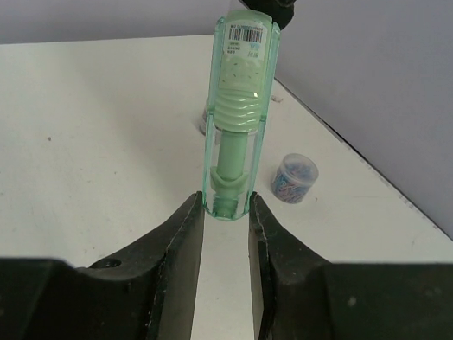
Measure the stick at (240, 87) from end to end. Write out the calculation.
Physical span: about 8.7 cm
Edge pixels: (224, 220), (250, 9)
Apparent span = sqrt((250 - 224)^2 + (220 - 9)^2) = 213 px
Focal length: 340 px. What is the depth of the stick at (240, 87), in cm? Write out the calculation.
Depth = focal length * physical span / apparent span = 340 * 8.7 / 213 = 13.9 cm
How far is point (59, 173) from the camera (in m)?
0.436
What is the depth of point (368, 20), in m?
0.618
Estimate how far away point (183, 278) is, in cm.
9.6
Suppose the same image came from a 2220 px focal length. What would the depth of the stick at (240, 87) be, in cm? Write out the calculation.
Depth = focal length * physical span / apparent span = 2220 * 8.7 / 213 = 90.7 cm
